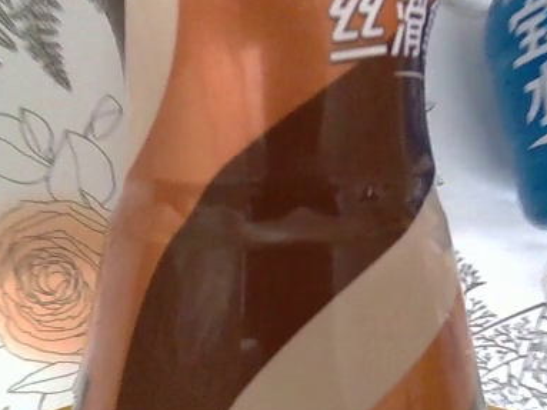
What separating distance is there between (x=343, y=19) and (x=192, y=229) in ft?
0.10

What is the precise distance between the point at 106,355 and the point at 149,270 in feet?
0.04

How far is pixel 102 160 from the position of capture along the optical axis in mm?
127

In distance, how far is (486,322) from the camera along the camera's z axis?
0.14 m

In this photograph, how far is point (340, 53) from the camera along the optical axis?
0.212 ft

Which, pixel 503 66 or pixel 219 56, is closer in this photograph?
pixel 219 56

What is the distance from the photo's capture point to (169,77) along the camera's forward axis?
6.6 cm

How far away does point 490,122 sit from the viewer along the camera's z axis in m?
0.13

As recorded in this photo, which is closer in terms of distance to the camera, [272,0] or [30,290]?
[272,0]

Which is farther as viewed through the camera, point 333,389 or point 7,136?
point 7,136

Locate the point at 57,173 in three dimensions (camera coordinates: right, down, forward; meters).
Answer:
(-0.050, -0.007, 0.127)

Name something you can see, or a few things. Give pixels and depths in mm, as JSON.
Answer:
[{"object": "copper-and-brown label", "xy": [274, 239], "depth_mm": 61}]

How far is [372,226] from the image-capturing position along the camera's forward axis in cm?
6.3

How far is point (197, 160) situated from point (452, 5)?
0.295 ft

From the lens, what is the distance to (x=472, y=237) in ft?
0.45

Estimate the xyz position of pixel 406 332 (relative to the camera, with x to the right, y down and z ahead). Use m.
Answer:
(0.015, 0.014, 0.062)

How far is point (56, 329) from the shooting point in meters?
0.13

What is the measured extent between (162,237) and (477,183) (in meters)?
0.09
